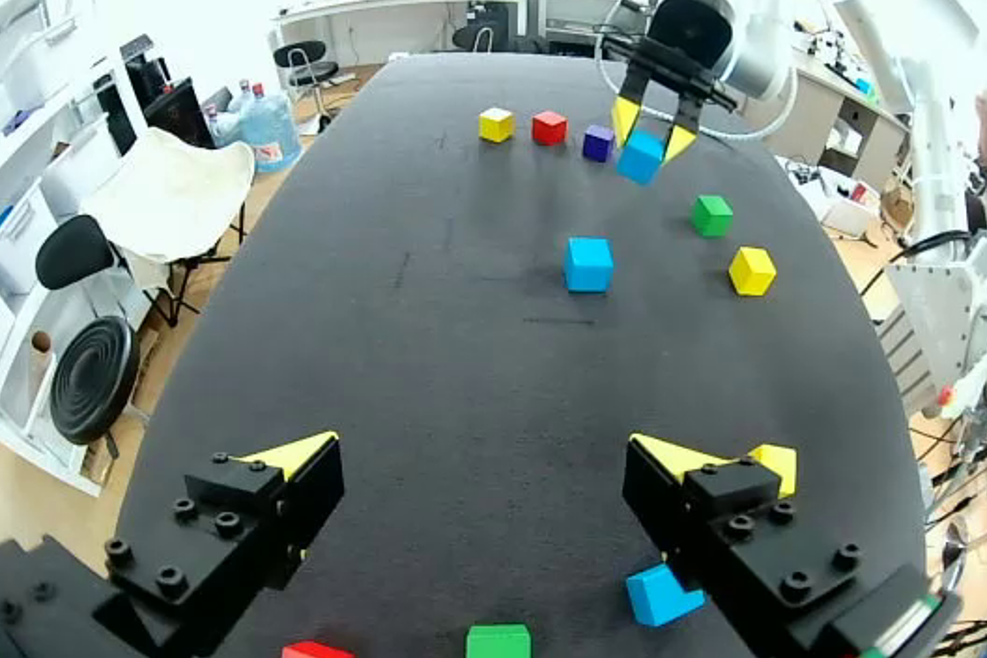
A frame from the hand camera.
Query: Any idea how wide the blue cube at (x=589, y=258) is?
Result: 35 millimetres
Query: How far into the scene is the green cube at (x=711, y=212), counting from the camera?
Result: 322 millimetres
Query: Give the depth of the yellow cube at (x=752, y=270) relative to the camera.
Result: 275 millimetres
